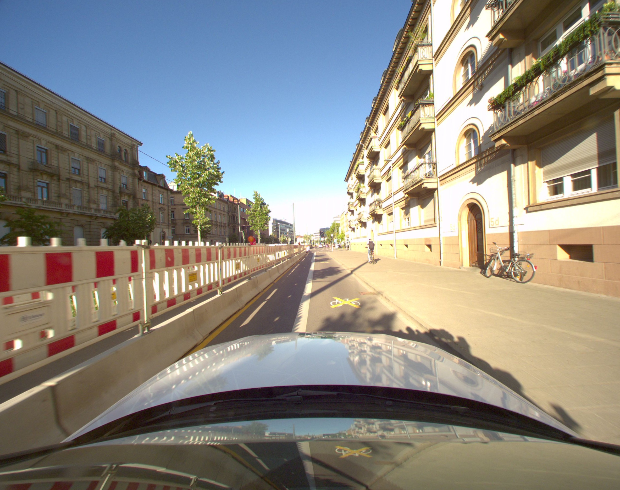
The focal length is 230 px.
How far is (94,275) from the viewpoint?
7.31 ft

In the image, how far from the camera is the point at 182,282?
3.71 meters

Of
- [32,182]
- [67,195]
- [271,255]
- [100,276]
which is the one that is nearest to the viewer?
[100,276]

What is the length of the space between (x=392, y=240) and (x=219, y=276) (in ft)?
59.2

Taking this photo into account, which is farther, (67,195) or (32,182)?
(67,195)

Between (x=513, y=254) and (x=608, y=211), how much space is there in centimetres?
242

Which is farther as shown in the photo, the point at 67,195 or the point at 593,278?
the point at 67,195

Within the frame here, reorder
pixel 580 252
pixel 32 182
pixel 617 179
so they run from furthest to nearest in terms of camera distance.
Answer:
pixel 32 182
pixel 580 252
pixel 617 179

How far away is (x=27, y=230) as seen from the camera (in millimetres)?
23048

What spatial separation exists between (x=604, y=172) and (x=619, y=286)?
2.80 meters

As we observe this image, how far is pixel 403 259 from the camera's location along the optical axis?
17731 millimetres

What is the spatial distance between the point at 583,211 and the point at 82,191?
42843 mm

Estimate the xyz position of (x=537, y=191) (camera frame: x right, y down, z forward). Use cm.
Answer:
(669, -153, 696)

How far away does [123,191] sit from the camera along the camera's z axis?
3465cm

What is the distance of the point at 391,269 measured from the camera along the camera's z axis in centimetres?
1213

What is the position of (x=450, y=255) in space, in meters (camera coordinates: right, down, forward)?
(6.81, 0.56, 11.62)

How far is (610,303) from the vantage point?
15.2 feet

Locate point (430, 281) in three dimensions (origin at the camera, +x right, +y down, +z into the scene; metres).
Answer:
(4.08, 1.32, 8.18)

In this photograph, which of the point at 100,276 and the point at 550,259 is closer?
the point at 100,276

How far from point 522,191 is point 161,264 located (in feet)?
32.3

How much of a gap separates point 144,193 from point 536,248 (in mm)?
48957

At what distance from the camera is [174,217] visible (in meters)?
57.9

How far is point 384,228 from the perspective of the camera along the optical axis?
76.5 ft
